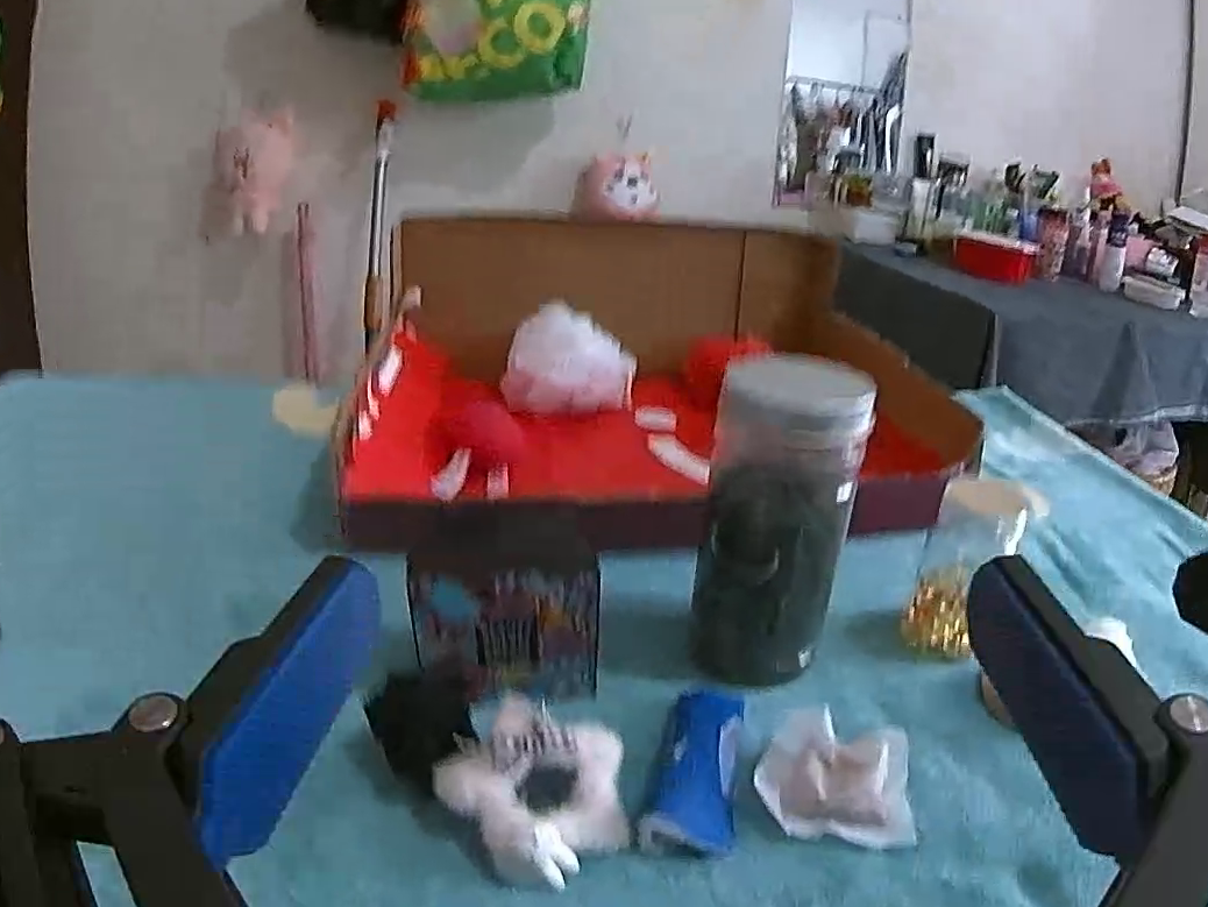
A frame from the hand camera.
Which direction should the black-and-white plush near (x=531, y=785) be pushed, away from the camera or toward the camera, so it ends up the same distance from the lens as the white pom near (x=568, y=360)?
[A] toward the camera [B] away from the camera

[B] away from the camera

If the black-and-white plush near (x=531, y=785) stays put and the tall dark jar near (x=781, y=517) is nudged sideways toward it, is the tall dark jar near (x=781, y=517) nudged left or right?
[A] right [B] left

[B] left

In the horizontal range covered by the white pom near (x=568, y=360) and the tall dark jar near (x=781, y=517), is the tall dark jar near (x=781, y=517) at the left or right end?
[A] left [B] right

[B] right

